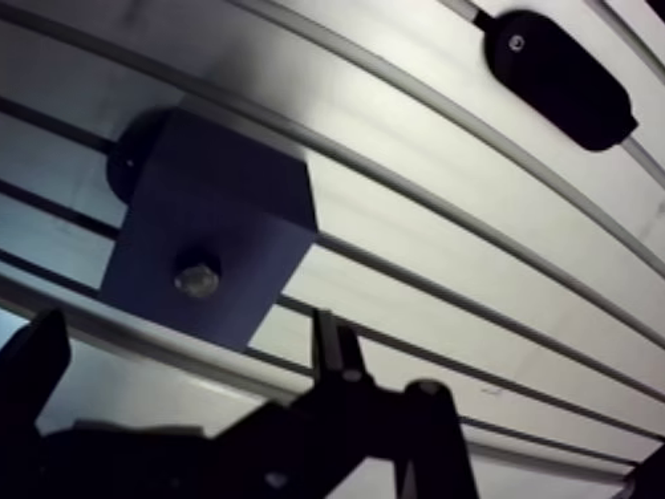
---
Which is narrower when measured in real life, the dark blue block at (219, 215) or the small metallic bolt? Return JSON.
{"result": "small metallic bolt"}
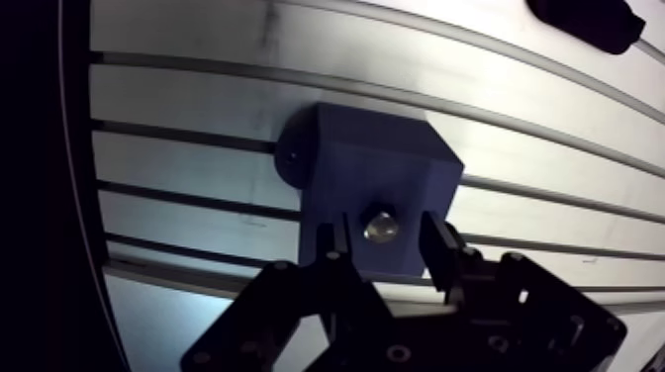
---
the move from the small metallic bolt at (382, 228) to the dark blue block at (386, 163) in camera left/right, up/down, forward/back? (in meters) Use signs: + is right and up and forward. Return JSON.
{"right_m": 0.001, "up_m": 0.031, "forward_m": -0.008}
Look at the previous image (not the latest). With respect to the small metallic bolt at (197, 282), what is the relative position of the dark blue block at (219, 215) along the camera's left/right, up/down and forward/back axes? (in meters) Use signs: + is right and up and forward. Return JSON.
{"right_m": 0.010, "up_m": 0.027, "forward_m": -0.009}
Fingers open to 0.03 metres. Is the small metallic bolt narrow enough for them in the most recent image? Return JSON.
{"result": true}
